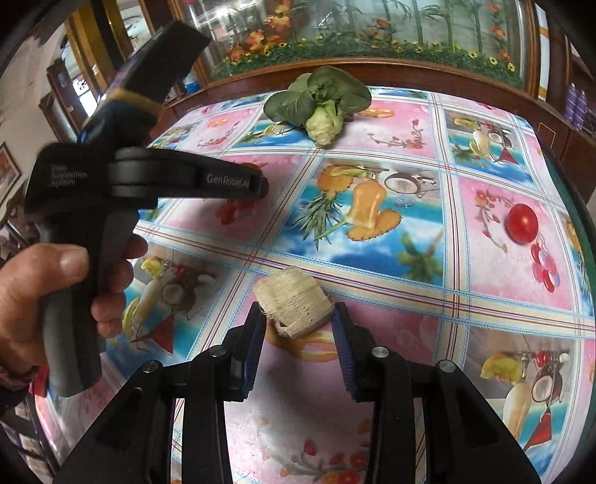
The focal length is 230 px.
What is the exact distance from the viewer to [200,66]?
0.94m

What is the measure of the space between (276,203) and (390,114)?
8.23 inches

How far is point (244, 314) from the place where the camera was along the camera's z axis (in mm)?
140

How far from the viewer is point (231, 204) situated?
20.8 centimetres

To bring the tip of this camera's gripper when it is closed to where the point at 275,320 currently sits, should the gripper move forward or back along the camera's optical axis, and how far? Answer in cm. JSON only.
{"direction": "back", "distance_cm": 2.5}

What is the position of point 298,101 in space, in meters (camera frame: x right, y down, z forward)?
(0.003, -0.166, 0.221)

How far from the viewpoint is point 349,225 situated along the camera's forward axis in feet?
0.54

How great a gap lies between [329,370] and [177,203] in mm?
234

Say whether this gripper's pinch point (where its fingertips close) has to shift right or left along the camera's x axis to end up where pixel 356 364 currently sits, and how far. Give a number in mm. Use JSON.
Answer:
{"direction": "right", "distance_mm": 20}

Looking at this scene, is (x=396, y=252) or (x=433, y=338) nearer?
(x=433, y=338)

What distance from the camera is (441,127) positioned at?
0.719ft

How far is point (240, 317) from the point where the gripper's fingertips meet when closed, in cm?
3.8

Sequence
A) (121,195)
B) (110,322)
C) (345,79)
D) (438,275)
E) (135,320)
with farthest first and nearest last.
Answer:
(345,79) → (135,320) → (438,275) → (110,322) → (121,195)

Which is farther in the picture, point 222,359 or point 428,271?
point 428,271

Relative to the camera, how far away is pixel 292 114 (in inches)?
9.34

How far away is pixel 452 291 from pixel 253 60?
1.30 m

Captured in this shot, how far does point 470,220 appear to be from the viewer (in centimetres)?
14.3

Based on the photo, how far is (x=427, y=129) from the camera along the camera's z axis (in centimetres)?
22.4

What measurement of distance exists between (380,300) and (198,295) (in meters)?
0.12

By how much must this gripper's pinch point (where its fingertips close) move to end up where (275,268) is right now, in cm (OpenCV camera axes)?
(-1.5, -2.3, 2.6)

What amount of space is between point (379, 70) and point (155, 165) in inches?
41.99

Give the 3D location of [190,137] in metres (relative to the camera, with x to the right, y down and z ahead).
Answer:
(-0.200, -0.211, 0.368)

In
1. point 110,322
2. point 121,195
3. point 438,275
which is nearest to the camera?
point 121,195

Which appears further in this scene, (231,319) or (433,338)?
(231,319)

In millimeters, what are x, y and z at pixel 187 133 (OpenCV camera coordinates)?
(-222, -238, 391)

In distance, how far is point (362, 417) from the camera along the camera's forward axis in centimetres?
9.0

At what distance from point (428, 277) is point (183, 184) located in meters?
0.14
